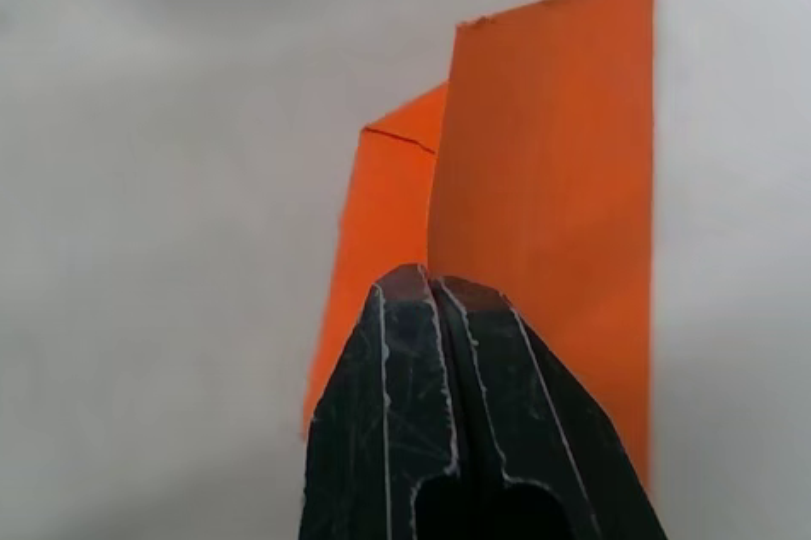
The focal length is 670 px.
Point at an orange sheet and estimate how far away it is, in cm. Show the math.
Position in the image: (573, 247)
Edge pixels: (343, 220), (650, 224)
Size in pixels = √((650 − 343)² + (224 − 220)²) = 307 px
True size ≈ 6.2 cm
Distance = focal length × true size / size in pixels = 670 × 6.2 / 307 = 13.5 cm
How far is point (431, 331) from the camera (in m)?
0.071
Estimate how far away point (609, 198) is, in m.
0.133
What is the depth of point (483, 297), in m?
0.080
